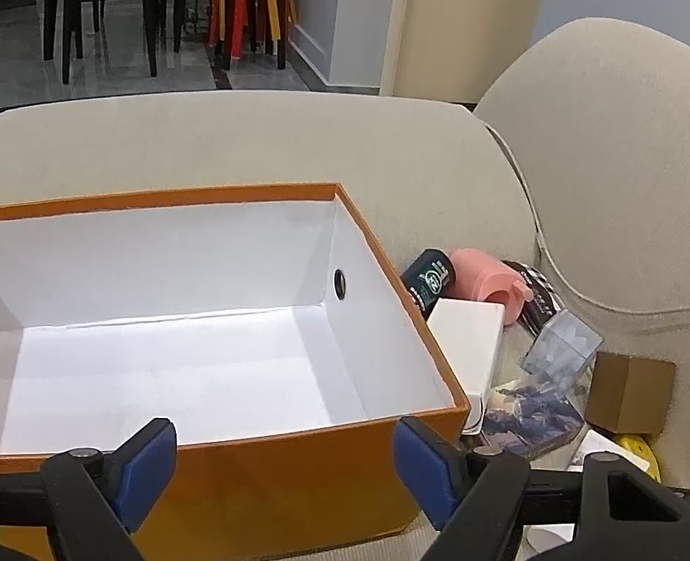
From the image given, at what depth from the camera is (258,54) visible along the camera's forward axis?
2336 mm

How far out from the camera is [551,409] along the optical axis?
1.196 feet

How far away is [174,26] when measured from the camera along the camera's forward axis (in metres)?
2.388

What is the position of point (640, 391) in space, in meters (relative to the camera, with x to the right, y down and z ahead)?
(0.222, 0.080, 0.346)

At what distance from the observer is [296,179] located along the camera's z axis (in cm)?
48.9

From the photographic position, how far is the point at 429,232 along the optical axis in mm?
511

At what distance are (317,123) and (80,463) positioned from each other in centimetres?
49.3

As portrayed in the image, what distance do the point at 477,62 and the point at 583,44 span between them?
1.673 meters

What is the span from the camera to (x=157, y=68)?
2116 mm

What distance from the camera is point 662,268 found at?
388mm

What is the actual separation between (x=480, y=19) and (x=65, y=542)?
87.33 inches

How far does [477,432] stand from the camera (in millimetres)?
340

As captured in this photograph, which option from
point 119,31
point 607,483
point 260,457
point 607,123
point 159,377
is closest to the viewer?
point 607,483

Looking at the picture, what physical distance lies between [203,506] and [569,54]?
569 millimetres

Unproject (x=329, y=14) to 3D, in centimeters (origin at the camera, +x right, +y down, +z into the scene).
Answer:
(-4.2, -98.6, 178.9)

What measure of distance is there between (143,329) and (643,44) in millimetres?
549

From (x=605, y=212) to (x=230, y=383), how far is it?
0.364 meters

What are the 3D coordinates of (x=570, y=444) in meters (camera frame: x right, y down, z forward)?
(0.172, 0.121, 0.360)

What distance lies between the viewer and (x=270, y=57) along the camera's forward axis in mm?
2317

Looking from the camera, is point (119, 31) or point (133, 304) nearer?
point (133, 304)

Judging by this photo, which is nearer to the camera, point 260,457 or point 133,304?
point 260,457

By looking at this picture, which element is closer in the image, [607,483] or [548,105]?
[607,483]

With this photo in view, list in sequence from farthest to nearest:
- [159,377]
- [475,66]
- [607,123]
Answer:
[475,66] > [607,123] > [159,377]
